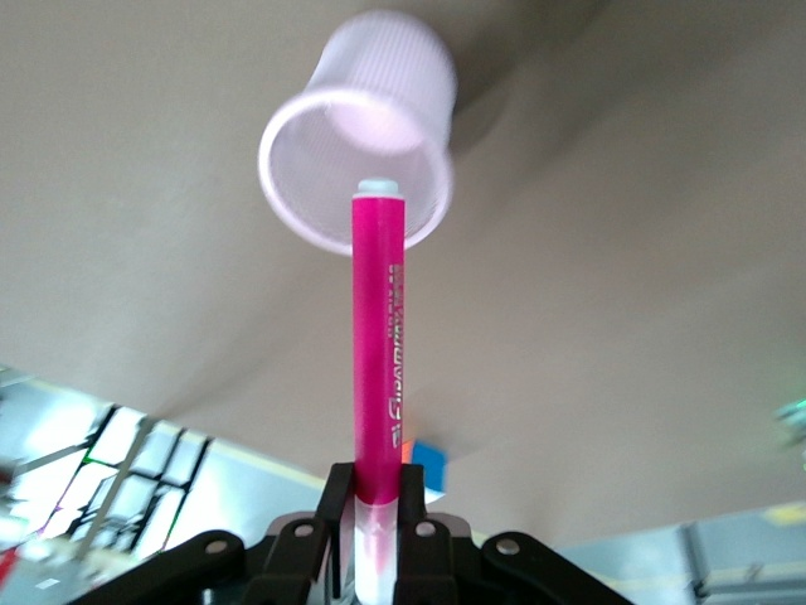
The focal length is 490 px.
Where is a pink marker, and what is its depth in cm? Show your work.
Location: (379, 207)
Edge pixels: (354, 391), (401, 391)
Size in the image = 401 − 354 = 47 px
Physical size ≈ 1.4 cm
Depth = focal length × physical size ÷ size in the image = 490 × 1.4 ÷ 47 = 14.6 cm
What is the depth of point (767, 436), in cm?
54.9
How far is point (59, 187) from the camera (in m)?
0.360
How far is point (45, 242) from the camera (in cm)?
40.9
